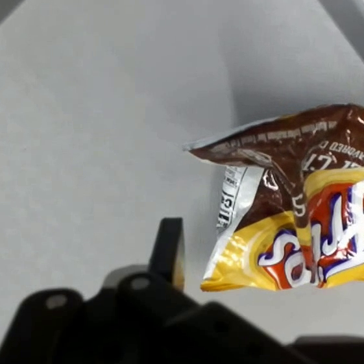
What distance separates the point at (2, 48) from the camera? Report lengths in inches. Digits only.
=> 9
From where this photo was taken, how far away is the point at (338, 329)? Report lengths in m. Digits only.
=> 0.27
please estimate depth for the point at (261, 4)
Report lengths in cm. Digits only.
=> 22
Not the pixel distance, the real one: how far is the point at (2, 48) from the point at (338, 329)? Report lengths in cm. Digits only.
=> 23
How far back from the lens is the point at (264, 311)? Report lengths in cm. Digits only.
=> 27
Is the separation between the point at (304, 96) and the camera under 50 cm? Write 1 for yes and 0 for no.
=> 1
